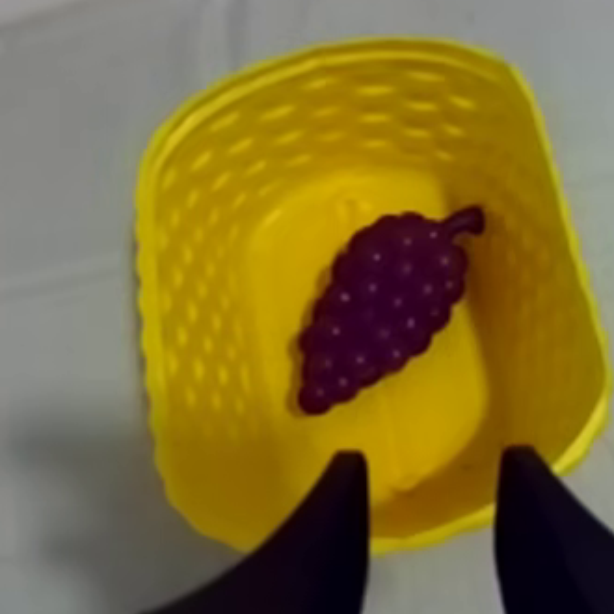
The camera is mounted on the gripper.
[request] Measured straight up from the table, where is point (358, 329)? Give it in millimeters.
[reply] approximately 44 mm
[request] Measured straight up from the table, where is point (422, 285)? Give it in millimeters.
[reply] approximately 48 mm
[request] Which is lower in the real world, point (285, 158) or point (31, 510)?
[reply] point (31, 510)
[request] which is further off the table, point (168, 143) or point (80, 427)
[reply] point (168, 143)
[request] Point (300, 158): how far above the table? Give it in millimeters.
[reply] approximately 30 mm
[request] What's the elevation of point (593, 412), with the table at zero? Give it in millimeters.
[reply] approximately 114 mm
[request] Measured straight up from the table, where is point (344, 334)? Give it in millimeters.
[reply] approximately 43 mm
